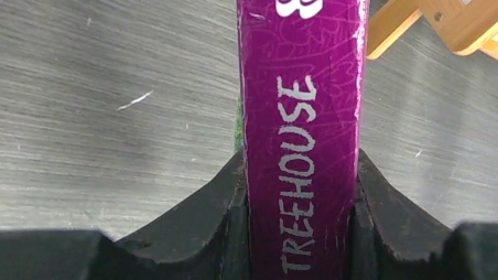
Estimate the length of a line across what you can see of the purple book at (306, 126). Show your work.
Real span ≈ 2.2 cm
Endpoints: (244, 126), (358, 126)
Apparent span = 358 − 244 = 114 px
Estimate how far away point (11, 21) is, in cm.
24.9
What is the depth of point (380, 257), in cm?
6.5
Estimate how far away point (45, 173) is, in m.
0.269
